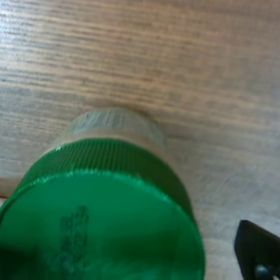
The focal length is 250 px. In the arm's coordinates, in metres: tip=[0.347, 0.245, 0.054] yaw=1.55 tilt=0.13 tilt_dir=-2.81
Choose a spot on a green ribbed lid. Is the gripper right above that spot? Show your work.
Green ribbed lid: at (101, 210)
Spot straight below the gripper: (113, 232)
Offset right in the image: about -0.002 m
Offset up in the image: about 0.019 m
Image right, in the arm's axes = (cos(yaw), sin(yaw)) = (cos(1.55), sin(1.55)) = (0.021, 1.000)
Image up, in the arm's axes = (-sin(yaw), cos(yaw)) = (-1.000, 0.021)
Move = offset right * image right + offset up * image up = -0.002 * (0.021, 1.000) + 0.019 * (-1.000, 0.021) = (-0.019, -0.002) m
Goal = tip + move = (0.347, 0.245) + (-0.019, -0.002) = (0.328, 0.243) m
Distance to move = sqrt((-0.019)^2 + (-0.002)^2) = 0.019 m
Lined up (within 0.02 m)? 0.019 < 0.02, so yes
